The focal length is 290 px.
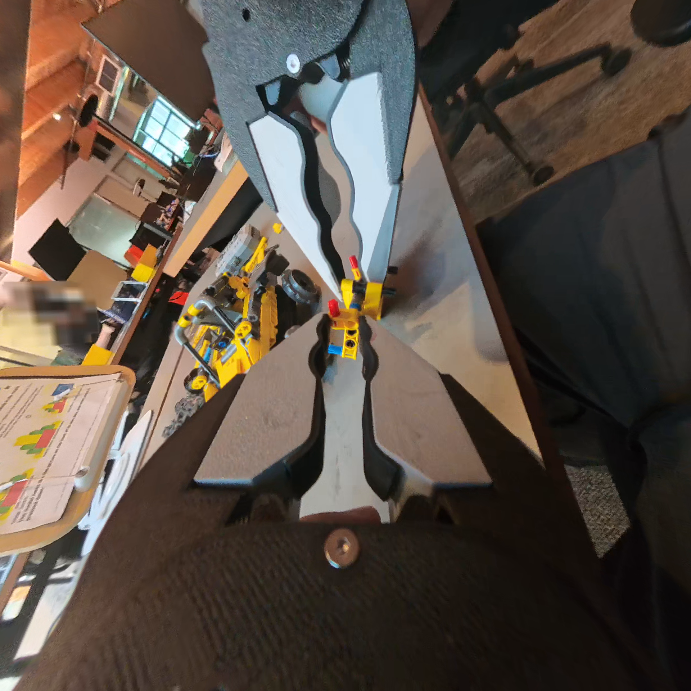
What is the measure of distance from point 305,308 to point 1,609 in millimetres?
1799

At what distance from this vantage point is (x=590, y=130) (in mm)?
895

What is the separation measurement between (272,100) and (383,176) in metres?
0.06

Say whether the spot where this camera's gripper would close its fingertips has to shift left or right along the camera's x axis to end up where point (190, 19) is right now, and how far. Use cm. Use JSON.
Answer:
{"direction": "left", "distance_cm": 59.7}

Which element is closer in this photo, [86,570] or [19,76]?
[86,570]

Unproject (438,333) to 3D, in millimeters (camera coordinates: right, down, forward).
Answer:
(52, -7, 164)

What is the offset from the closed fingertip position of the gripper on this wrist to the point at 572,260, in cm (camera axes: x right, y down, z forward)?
(17.8, -5.2, 7.5)

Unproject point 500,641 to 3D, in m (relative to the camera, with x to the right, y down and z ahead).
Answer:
(0.022, 0.041, 0.040)

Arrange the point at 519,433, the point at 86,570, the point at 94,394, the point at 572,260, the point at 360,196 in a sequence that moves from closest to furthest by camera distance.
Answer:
the point at 86,570 < the point at 519,433 < the point at 360,196 < the point at 572,260 < the point at 94,394

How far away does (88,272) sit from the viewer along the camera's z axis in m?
1.70

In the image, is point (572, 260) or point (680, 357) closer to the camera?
point (680, 357)

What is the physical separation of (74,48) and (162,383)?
7.34 metres

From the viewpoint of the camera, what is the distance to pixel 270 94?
5.20 inches

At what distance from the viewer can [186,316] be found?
0.23m

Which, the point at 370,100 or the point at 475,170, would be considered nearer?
the point at 370,100

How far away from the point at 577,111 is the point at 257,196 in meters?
1.10

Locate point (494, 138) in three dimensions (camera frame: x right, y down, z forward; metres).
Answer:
(0.607, -0.844, 1.183)

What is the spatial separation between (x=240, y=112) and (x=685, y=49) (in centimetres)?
135.8

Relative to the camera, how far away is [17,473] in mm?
396

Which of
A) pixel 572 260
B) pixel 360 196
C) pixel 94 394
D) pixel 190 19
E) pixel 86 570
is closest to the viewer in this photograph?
pixel 86 570

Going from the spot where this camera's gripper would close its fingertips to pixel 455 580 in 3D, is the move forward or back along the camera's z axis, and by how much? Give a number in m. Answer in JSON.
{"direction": "back", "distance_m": 0.106}

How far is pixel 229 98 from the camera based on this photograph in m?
0.14

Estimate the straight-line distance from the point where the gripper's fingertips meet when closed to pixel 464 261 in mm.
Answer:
80

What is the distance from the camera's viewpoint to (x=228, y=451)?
0.07 m

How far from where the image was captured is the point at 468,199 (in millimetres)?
1149

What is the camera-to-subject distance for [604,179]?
22.3 cm

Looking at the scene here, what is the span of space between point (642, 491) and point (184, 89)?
4.779 ft
